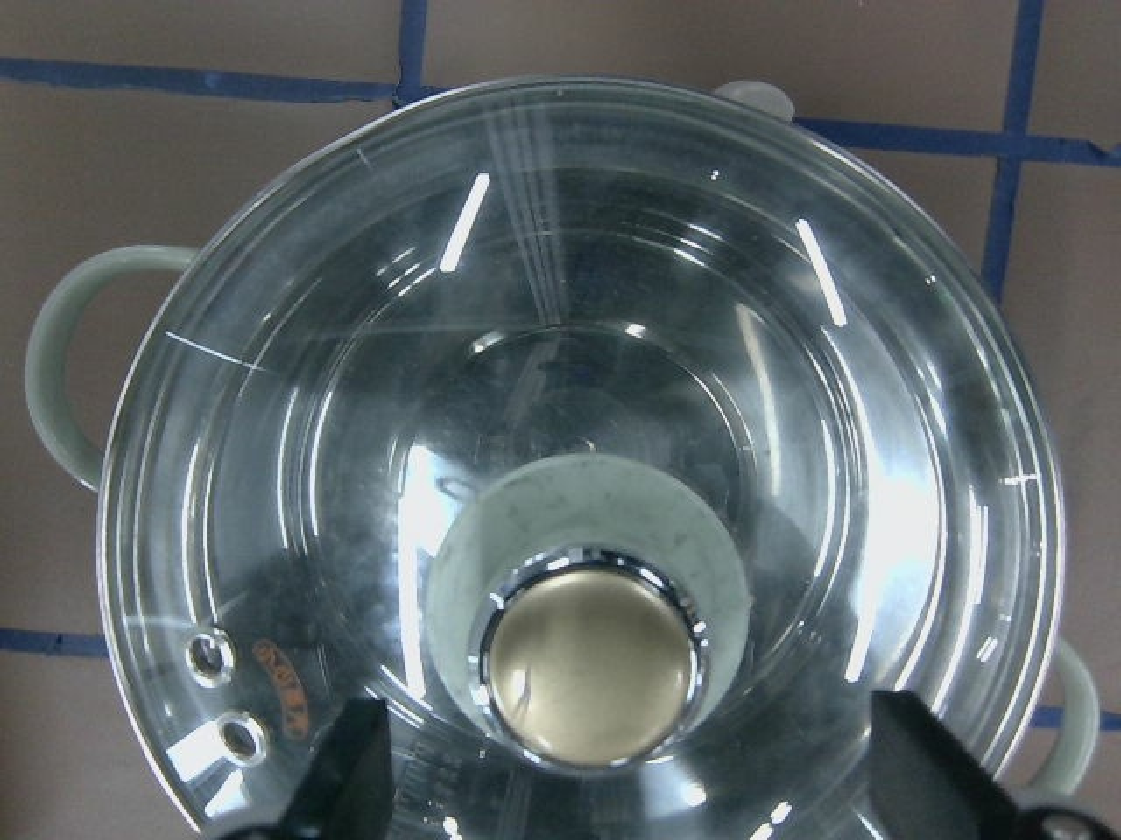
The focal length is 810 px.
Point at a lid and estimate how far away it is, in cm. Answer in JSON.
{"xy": [687, 433], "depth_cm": 28.6}
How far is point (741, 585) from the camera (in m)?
0.177
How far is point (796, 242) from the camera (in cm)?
21.4
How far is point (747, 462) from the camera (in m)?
0.281
